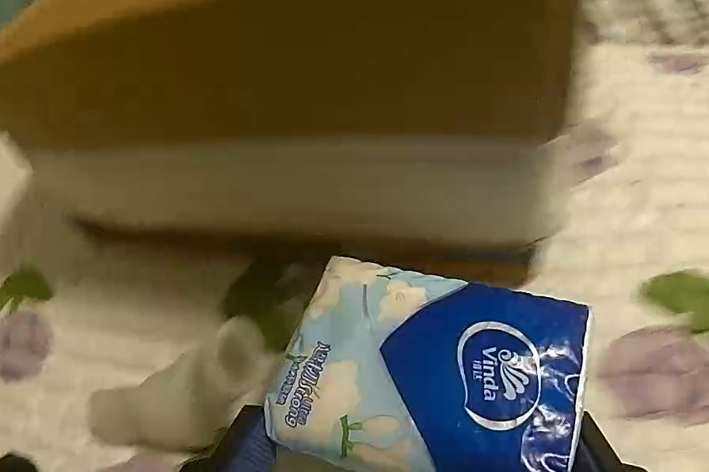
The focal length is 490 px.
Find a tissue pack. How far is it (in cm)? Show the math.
Position in the image: (415, 378)
Endpoints: (289, 346), (579, 414)
Apparent size = sqrt((579 - 289)^2 + (414 - 346)^2) = 298 px
Actual size ≈ 6.2 cm
Distance = focal length * actual size / apparent size = 490 * 6.2 / 298 = 10.2 cm
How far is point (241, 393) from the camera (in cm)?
14.5
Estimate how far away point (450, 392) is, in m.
0.091
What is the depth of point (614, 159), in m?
0.197
